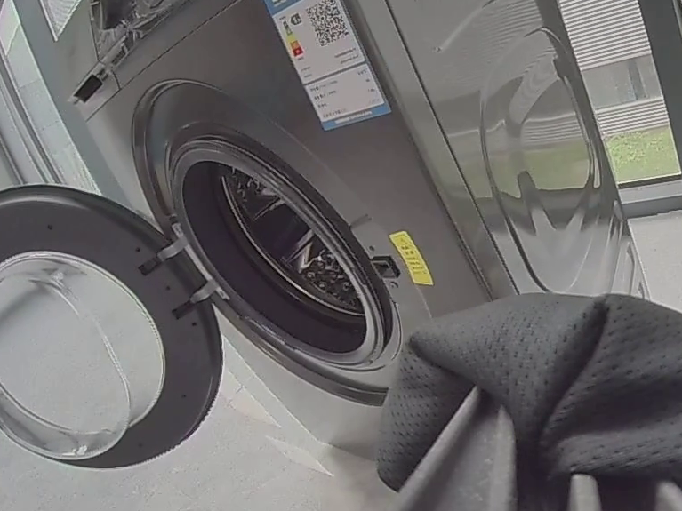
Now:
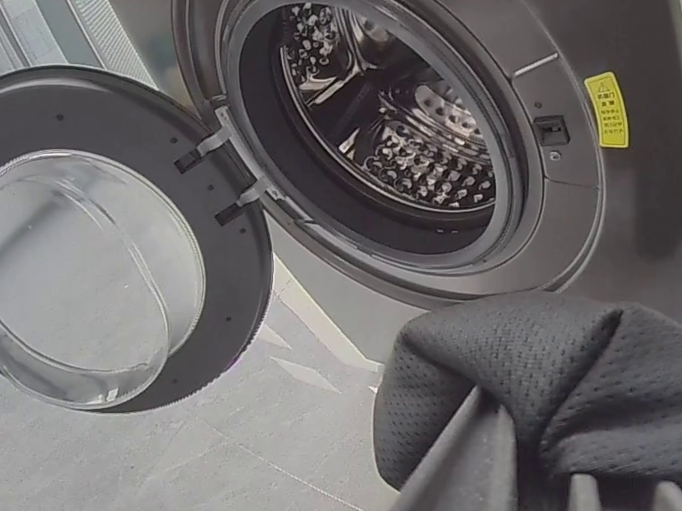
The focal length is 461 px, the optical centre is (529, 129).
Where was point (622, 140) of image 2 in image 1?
[428, 279]
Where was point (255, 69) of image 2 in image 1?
[199, 197]
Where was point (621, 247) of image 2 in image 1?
hidden
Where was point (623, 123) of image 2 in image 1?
[424, 268]
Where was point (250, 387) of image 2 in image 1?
[217, 458]
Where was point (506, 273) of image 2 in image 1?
[391, 371]
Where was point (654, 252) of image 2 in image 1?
hidden
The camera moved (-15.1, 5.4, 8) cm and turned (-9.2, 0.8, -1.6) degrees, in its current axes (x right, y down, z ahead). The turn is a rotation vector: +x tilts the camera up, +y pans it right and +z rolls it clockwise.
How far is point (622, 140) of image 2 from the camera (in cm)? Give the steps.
Match in image 1: (428, 279)
Lens distortion: small
With the camera's turn undone = (428, 279) rotated by (9.2, -0.8, 1.6) degrees = (422, 198)
Disparity in x = 422 - 622 = -200 px
Pixels from centre = 422 - 529 = -107 px
Depth = (focal length × move right - pixels from centre × move ahead) / disparity = (461 × (-15.1) - (-107) × 8) / (-200) = (-6961.1 - (-856)) / (-200) = -6105.1 / (-200) = 30.5 cm
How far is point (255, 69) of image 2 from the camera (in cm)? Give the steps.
Match in image 1: (199, 197)
Lens distortion: too large to triangulate
Estimated depth ≈ 43.3 cm
